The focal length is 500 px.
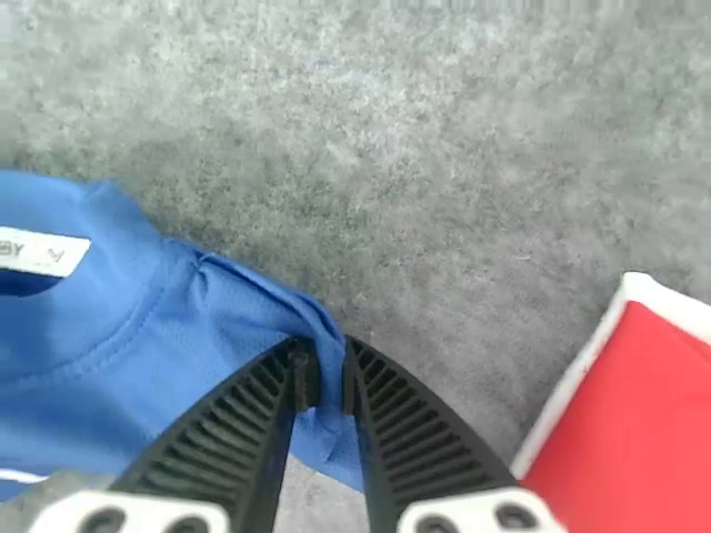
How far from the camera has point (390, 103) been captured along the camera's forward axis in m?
0.154

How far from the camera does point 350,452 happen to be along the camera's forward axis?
0.150 metres

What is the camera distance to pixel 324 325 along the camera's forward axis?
14.3 cm

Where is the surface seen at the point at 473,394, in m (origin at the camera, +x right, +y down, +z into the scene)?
(0.043, 0.046, 0.175)

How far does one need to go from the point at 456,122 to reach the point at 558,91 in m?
0.031

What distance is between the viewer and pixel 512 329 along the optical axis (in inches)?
6.69

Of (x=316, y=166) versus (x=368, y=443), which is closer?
(x=368, y=443)

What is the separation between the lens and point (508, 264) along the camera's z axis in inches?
6.50

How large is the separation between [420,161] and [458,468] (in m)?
0.097

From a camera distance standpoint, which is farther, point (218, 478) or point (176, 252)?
point (176, 252)

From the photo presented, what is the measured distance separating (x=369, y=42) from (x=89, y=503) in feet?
0.435

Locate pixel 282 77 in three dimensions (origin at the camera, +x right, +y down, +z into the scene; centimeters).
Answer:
(-2.0, -5.5, 15.2)

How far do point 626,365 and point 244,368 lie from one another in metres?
0.115

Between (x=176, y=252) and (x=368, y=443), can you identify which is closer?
(x=368, y=443)

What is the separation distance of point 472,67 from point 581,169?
4.6cm

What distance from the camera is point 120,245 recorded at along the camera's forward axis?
143mm

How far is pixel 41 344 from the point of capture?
0.151 metres

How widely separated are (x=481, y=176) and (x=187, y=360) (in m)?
0.106

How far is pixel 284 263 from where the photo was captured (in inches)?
6.50

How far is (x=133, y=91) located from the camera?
0.502 ft

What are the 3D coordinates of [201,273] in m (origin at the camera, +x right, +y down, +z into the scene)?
(-0.043, 0.004, 0.147)
